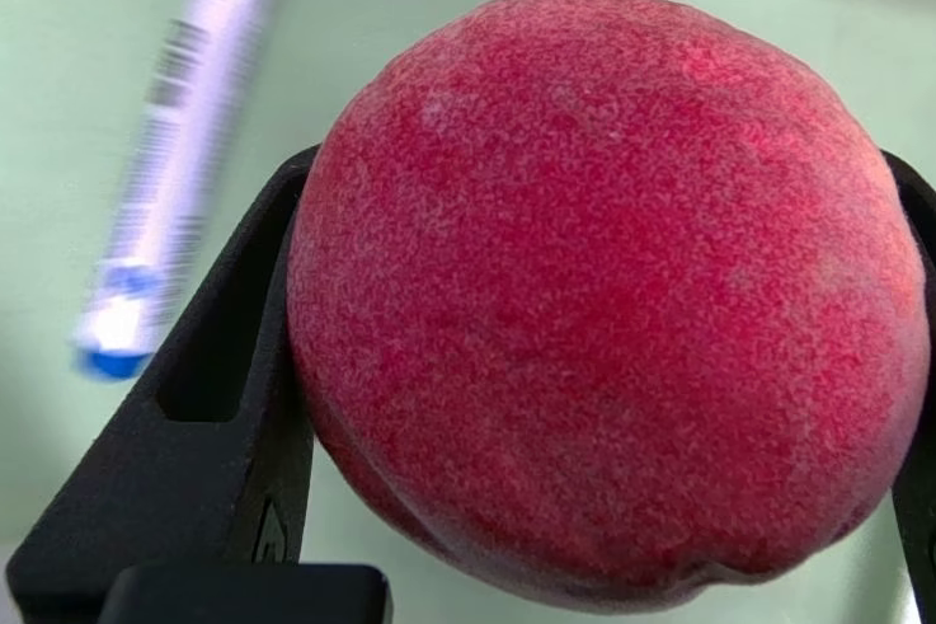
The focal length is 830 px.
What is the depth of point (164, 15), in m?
0.202
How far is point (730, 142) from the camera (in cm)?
8.1
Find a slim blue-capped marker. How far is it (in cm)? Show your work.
Position in the image: (215, 37)
Endpoints: (166, 45), (249, 72)
Span in the image = sqrt((249 - 166)^2 + (72 - 45)^2) = 87 px
Actual span: about 1.8 cm
Depth = focal length * actual span / span in the image = 830 * 1.8 / 87 = 17.2 cm
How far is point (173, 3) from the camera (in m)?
0.202
